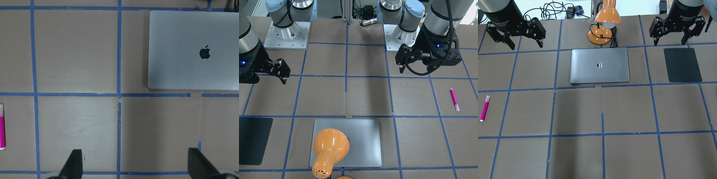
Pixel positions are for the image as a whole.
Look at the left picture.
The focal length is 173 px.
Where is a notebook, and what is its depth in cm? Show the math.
Position in the image: (194, 51)
Edges: (193, 89), (194, 11)
Span in the image = √((194 − 193)² + (89 − 11)²) = 78 px
True span ≈ 21.2 cm
Distance from the camera = focal length × true span / span in the image = 173 × 21.2 / 78 = 47.0 cm
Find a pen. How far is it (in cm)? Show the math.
Position in the image: (1, 126)
Edges: (2, 104), (2, 149)
Span in the image = 149 − 104 = 45 px
True span ≈ 13.3 cm
Distance from the camera = focal length × true span / span in the image = 173 × 13.3 / 45 = 51.1 cm
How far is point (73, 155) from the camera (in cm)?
13.5
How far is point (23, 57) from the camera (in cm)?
47.9
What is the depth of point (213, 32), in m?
0.47
